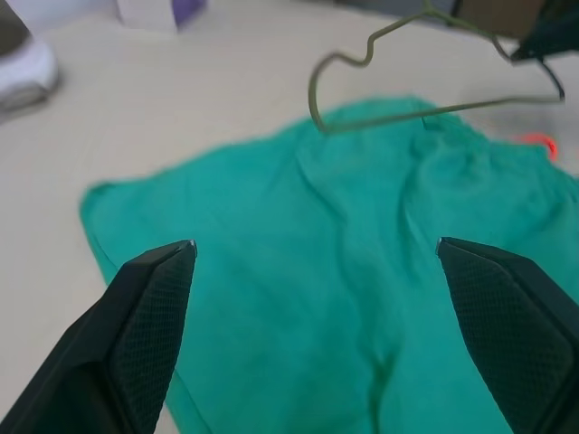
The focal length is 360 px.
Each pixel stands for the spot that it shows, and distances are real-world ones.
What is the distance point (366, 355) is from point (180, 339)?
5.69 inches

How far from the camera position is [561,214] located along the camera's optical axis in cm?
26.9

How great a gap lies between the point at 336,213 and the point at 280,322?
100 millimetres

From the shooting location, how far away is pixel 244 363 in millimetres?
204

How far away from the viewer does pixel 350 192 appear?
0.961 ft

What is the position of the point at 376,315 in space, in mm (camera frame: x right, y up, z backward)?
(54, -59, -220)

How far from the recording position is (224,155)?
34.2cm

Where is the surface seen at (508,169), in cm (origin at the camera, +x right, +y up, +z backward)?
(18.6, 4.3, -30.1)

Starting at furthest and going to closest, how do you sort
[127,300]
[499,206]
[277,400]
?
[499,206], [277,400], [127,300]

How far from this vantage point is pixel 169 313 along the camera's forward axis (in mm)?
81

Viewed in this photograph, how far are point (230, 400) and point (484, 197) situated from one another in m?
0.233

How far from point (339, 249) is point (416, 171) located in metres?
0.106

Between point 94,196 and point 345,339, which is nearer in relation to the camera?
point 345,339

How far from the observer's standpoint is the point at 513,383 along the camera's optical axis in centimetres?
7.0

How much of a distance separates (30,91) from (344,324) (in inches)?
15.36

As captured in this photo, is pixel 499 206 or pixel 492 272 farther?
pixel 499 206

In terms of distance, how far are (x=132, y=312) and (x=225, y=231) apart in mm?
210

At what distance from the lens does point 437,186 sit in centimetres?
28.8

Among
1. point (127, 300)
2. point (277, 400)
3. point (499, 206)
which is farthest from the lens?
point (499, 206)

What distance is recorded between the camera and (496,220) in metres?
0.262

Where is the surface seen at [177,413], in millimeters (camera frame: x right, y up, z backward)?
(-58, -101, -185)

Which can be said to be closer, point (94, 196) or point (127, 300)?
point (127, 300)

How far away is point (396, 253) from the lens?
0.246 meters
